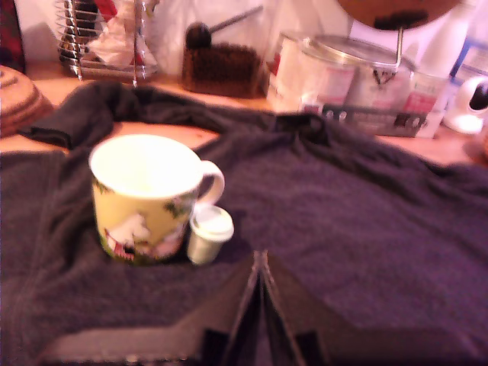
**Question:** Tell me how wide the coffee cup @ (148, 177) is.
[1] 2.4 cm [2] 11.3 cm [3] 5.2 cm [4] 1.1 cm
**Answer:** [2] 11.3 cm

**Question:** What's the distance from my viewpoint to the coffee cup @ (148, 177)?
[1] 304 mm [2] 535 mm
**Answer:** [1] 304 mm

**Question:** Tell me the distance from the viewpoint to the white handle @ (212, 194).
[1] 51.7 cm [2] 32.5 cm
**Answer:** [2] 32.5 cm

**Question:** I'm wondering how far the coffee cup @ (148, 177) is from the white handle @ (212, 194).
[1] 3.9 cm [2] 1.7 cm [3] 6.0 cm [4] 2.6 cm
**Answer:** [3] 6.0 cm

